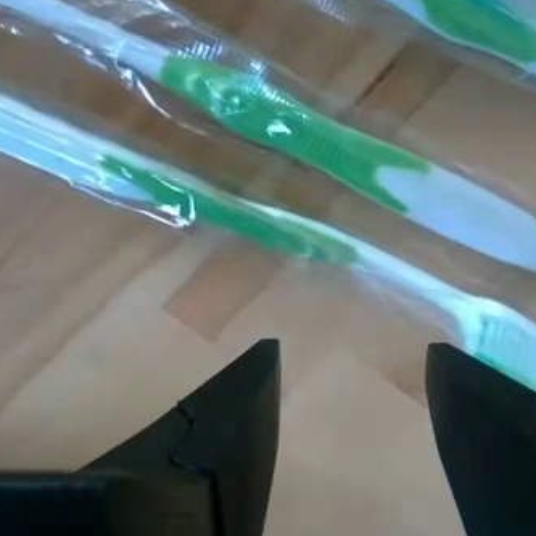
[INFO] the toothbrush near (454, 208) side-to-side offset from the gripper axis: 1.1in right
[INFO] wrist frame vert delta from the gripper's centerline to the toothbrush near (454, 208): 1.1in up
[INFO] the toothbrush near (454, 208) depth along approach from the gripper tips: 1.3in
